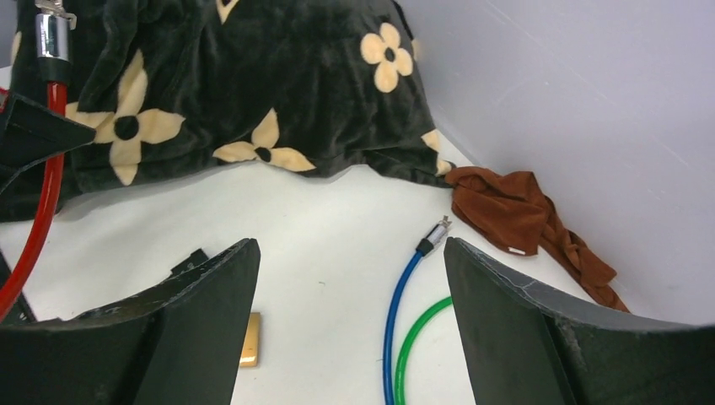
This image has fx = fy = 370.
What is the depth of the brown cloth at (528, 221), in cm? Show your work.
Real size ≈ 32.5 cm
Edge pixels: (460, 168), (608, 283)
Apparent size = √((608 − 460)² + (283 − 168)²) = 187 px
Distance from the camera = focal length × real size ÷ apparent size = 370 × 32.5 ÷ 187 = 64.3 cm
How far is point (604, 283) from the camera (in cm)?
62.8
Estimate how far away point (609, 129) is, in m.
0.543
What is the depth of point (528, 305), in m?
0.080
